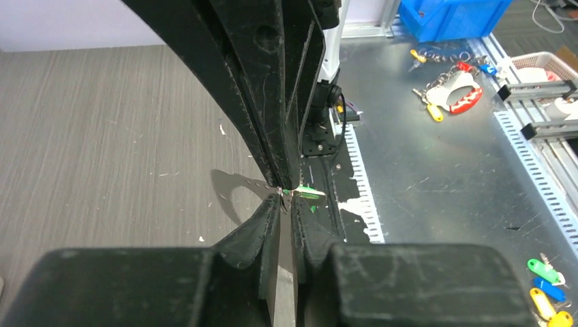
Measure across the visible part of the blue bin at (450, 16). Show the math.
True size ≈ 24.3 cm
Opposite edges: (401, 21), (499, 21)
Apparent size = 499 − 401 = 98 px
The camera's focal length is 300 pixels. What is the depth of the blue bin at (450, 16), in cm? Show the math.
Depth = focal length × true size ÷ apparent size = 300 × 24.3 ÷ 98 = 74.4 cm
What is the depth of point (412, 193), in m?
0.568
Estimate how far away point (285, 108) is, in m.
0.129
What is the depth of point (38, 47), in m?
0.738
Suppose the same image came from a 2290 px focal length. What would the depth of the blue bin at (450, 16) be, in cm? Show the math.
Depth = focal length × true size ÷ apparent size = 2290 × 24.3 ÷ 98 = 567.8 cm
